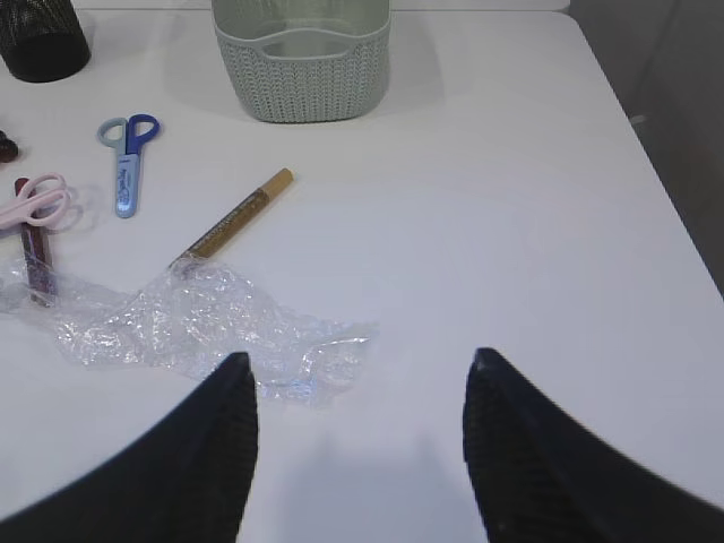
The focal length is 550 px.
Point (59,187) is at a depth of 43.3 centimeters.
The depth of the basket at (303,58) is 45.8 centimeters.
From the lens, point (532,50) is about 60.5 centimeters away.
distance from point (348,432) to the basket at (303,58) is roughly 29.6 centimeters
Along the camera's viewing axis, point (458,334) is 38.7 centimeters out.
Seen from the camera, point (559,164) lies further off than point (337,420) by about 14.9 centimeters.
Along the camera's viewing axis, point (348,432) is 34.2 centimeters out.
Point (337,420) and point (559,164) sit about 30.2 centimeters from each other.
